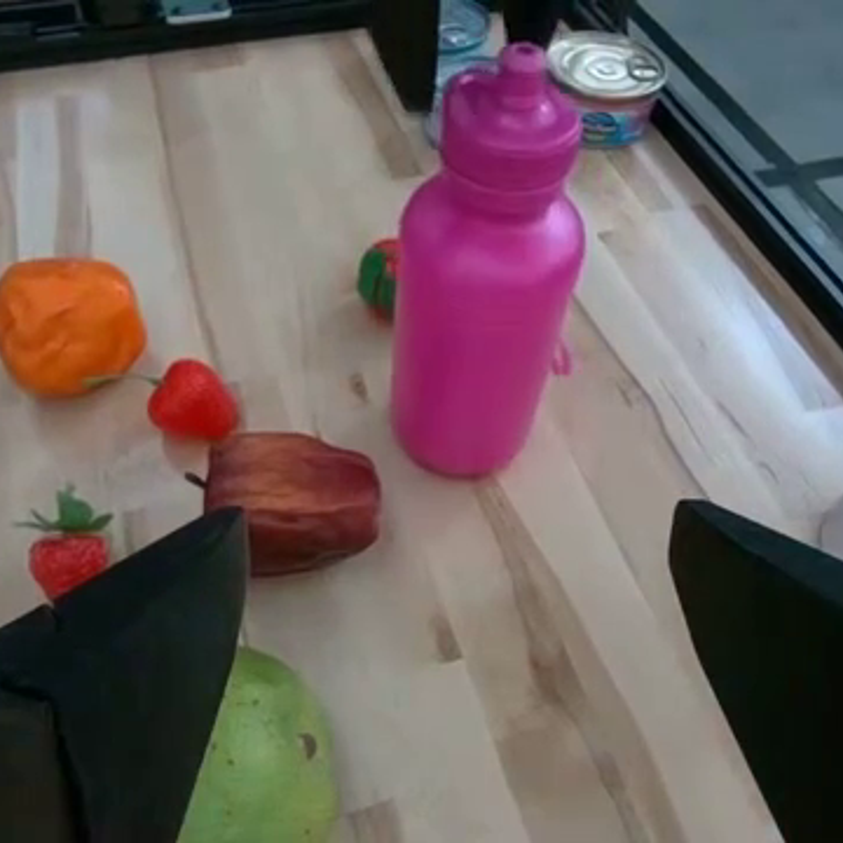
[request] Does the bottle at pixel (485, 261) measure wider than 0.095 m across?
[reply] No.
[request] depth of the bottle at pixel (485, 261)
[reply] Around 0.269 m.
